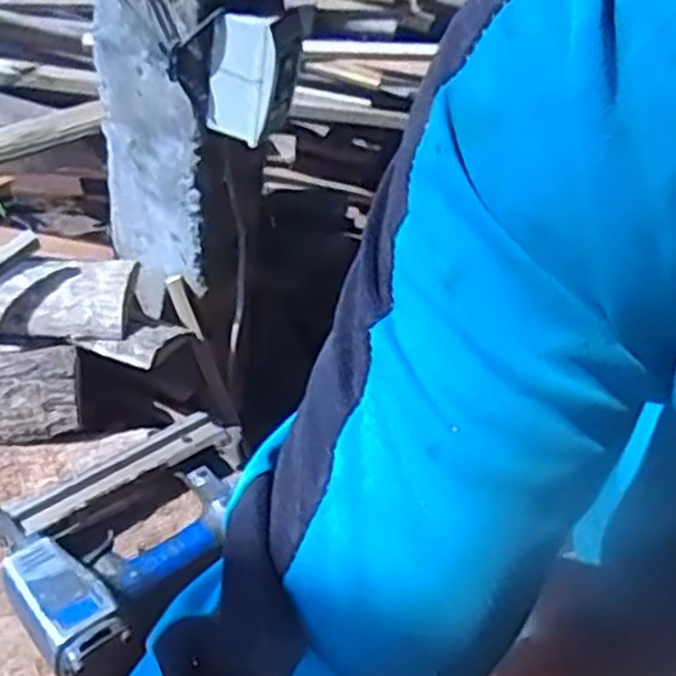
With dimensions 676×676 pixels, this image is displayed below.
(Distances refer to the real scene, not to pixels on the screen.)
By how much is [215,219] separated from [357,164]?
44.1cm

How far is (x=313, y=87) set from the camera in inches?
51.62

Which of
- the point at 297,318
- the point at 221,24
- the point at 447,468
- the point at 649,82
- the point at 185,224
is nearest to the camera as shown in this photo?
the point at 649,82

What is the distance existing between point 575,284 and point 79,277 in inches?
35.46

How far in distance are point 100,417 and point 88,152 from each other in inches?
14.18

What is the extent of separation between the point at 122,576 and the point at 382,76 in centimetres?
103.8

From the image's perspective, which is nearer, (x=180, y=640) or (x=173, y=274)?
(x=180, y=640)

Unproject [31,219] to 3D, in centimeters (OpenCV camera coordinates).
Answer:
(-47.7, -18.5, 124.3)

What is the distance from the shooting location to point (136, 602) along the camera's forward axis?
534 mm

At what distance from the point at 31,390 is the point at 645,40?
2.787 ft

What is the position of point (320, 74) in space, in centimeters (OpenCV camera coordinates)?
(-3.2, -41.7, 134.2)

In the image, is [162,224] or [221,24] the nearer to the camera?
[221,24]

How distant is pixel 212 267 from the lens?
41.30 inches

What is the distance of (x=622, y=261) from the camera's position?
19.1cm

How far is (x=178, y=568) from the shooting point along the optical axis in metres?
0.558

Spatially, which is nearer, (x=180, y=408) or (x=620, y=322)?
(x=620, y=322)

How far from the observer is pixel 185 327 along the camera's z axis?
103.9 centimetres

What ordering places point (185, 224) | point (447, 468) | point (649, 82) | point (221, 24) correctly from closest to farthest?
point (649, 82) < point (447, 468) < point (221, 24) < point (185, 224)

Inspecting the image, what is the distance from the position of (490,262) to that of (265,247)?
1.090 metres

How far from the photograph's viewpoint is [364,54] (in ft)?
4.557

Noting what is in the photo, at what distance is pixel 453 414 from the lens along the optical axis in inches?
8.00

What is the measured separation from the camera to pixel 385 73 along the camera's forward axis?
4.516 feet

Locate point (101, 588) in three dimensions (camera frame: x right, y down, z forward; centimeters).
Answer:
(-15.9, 16.9, 52.1)
